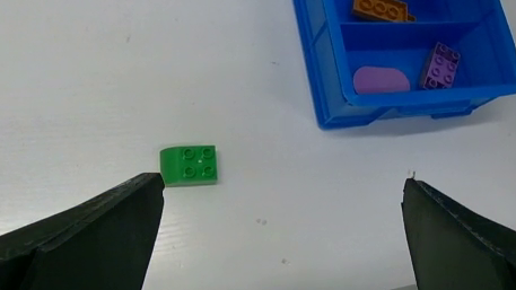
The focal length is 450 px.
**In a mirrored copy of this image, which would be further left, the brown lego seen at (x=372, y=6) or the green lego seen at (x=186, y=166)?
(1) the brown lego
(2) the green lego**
1

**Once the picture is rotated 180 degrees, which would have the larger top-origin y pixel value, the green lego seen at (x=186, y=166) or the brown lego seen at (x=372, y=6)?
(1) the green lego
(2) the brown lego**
2

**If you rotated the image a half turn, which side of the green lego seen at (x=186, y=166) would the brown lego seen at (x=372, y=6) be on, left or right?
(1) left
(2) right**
1

